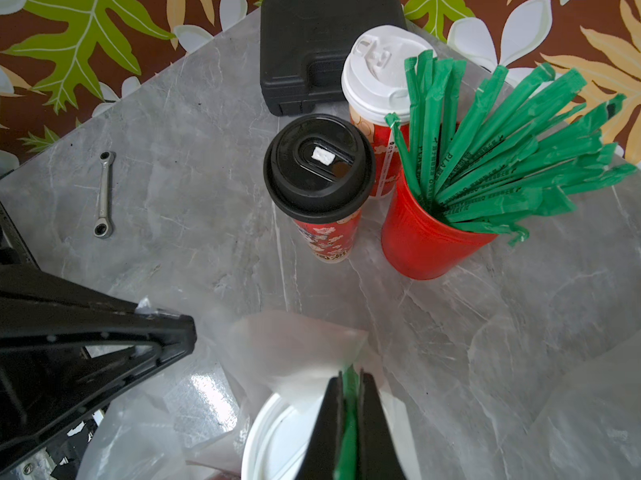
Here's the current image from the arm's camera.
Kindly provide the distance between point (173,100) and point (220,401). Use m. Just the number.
0.447
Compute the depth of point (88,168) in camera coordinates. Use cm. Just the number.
44.7
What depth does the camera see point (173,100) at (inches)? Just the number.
18.9
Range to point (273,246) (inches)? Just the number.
14.9
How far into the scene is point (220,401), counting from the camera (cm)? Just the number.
32.2
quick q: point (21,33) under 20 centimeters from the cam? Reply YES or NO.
NO
